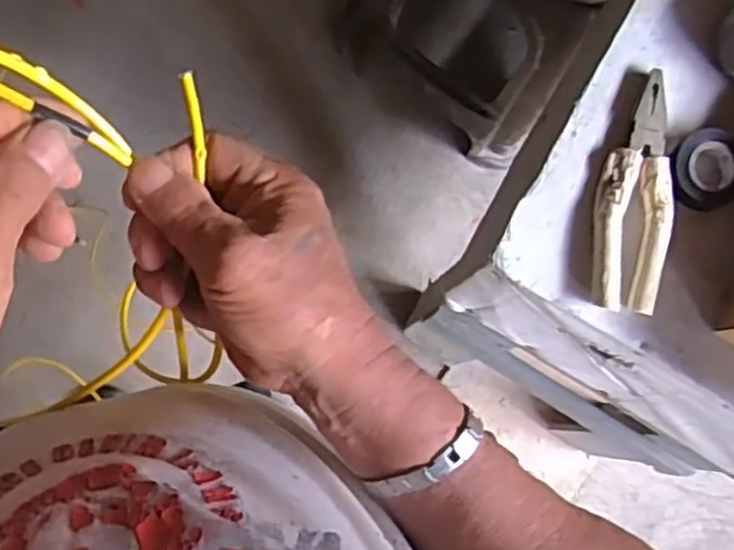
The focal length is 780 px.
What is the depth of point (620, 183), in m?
0.627
